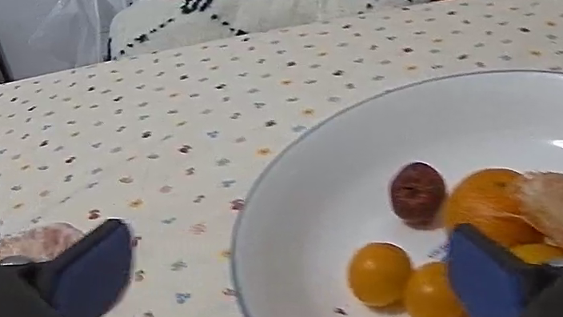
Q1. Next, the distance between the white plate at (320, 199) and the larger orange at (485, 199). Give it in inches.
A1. 3.3 inches

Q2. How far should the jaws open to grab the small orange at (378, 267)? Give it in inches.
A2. 0.9 inches

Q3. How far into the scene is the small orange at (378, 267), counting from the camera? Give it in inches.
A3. 8.5 inches

